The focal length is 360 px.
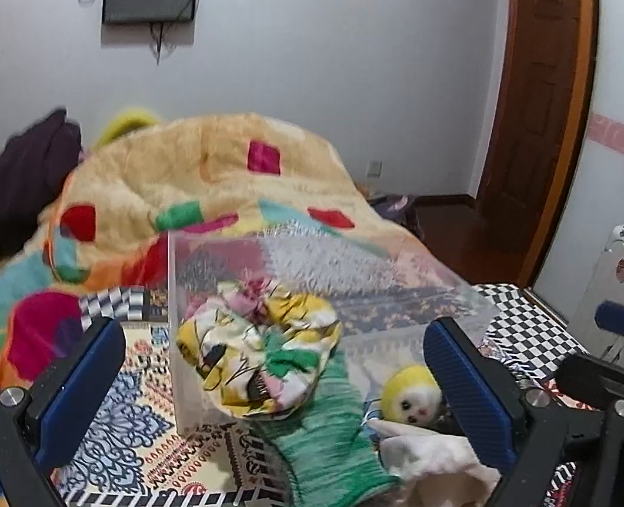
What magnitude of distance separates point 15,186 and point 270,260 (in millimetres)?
701

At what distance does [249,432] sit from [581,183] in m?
1.416

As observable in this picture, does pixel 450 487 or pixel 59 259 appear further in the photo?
pixel 59 259

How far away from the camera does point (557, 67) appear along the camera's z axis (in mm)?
1513

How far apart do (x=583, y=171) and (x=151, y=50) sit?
182.7 cm

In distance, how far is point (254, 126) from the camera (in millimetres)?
875

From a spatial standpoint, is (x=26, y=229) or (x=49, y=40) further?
(x=49, y=40)

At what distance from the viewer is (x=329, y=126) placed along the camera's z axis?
1780 mm

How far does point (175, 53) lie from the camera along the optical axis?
131.1 centimetres

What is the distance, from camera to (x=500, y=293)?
459mm

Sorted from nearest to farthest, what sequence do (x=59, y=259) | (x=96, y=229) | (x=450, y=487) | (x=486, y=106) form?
(x=450, y=487) < (x=59, y=259) < (x=96, y=229) < (x=486, y=106)

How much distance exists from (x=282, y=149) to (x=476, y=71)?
5.859ft

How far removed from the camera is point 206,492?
17.4 cm

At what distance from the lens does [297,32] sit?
1460 mm

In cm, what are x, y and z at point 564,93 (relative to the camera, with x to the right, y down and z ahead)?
(145.2, -83.4, 151.3)

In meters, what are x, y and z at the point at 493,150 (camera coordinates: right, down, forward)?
(1.230, -0.654, 2.139)

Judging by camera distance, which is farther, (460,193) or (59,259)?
(460,193)

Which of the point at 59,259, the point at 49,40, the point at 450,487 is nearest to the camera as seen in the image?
the point at 450,487

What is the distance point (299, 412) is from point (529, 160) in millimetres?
2250

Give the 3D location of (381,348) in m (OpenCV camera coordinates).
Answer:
(0.047, 0.064, 0.235)

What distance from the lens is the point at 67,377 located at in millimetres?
70

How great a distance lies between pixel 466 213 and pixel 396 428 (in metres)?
2.366

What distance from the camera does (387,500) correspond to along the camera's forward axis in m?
0.158
